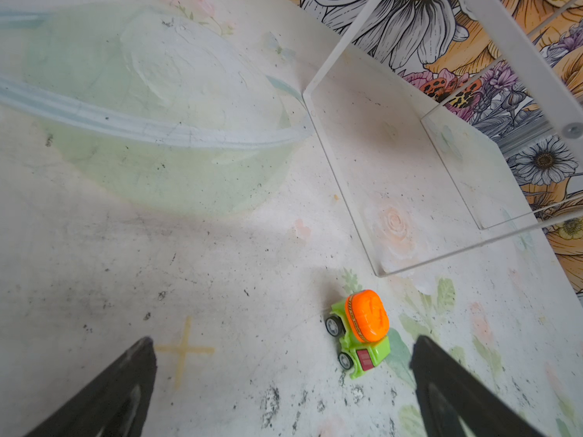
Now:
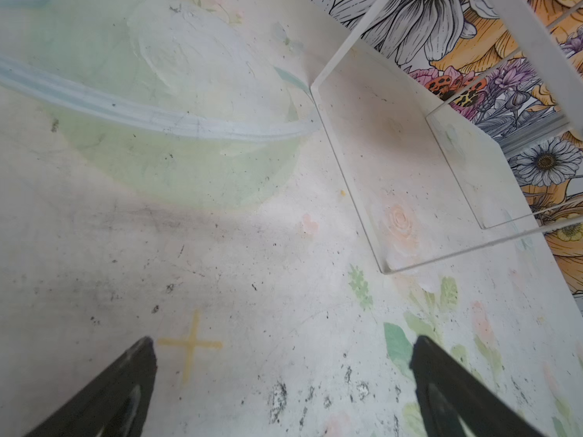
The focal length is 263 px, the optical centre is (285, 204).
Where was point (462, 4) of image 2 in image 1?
[453, 8]
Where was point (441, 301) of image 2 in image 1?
[438, 303]
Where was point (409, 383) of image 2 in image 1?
[405, 385]
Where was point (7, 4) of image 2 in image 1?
[3, 25]
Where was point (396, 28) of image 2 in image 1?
[389, 33]
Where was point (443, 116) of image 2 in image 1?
[438, 118]
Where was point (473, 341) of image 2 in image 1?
[472, 343]
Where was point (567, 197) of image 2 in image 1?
[567, 195]
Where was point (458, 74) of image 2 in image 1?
[453, 76]
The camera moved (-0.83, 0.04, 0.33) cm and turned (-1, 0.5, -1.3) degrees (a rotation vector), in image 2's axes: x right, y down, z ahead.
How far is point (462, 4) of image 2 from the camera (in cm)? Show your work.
In image 1: (453, 8)
Lens distortion: small, but non-square pixels can throw off triangulation
Depth by eye ≈ 43.5 cm
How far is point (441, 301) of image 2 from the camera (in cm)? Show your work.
In image 1: (438, 303)
Lens distortion: small, but non-square pixels can throw off triangulation
Depth by eye ≈ 27.8 cm
